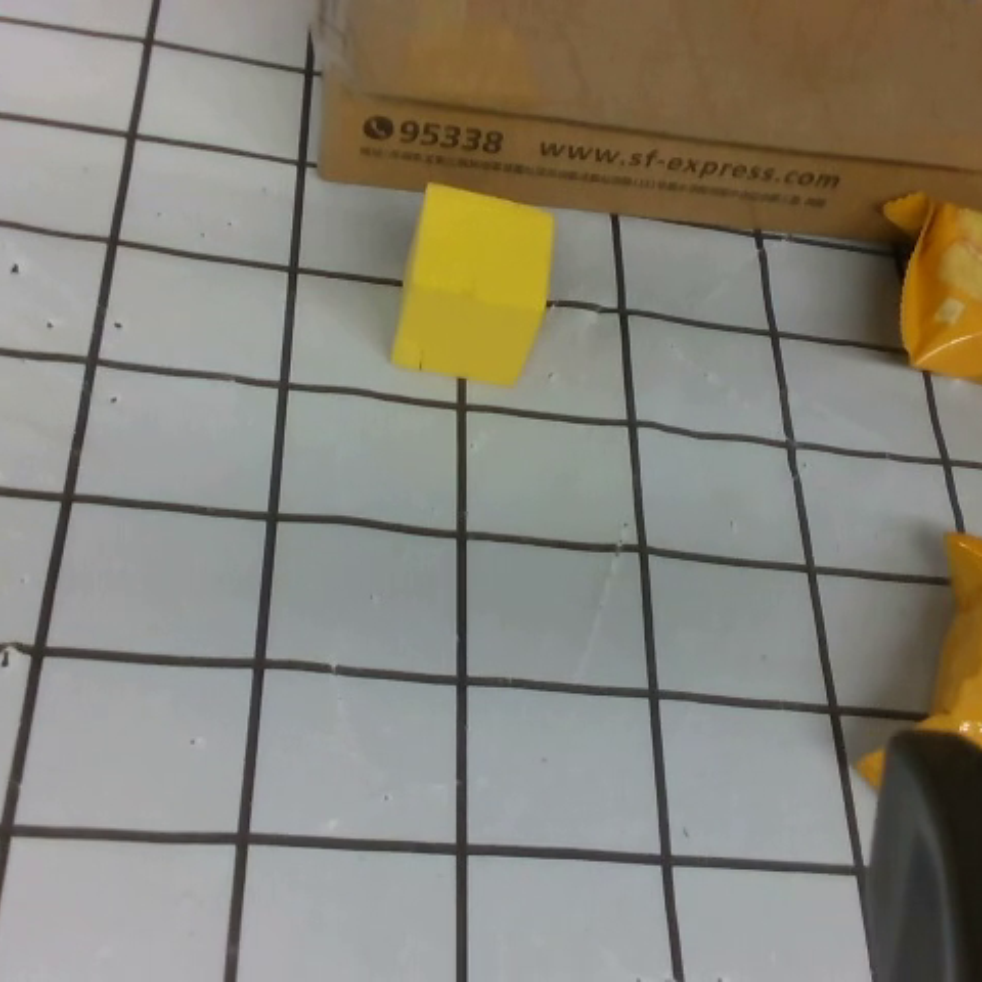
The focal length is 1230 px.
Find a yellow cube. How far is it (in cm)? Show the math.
Pixel: (481, 254)
Edges: (459, 375), (493, 198)
Apparent span = √((493 − 459)² + (375 − 198)²) = 180 px
True span ≈ 4.8 cm
Distance from the camera = focal length × true span ÷ apparent span = 1230 × 4.8 ÷ 180 = 32.8 cm
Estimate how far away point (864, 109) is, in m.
0.35
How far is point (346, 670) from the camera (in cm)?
29.6
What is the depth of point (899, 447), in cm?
36.5
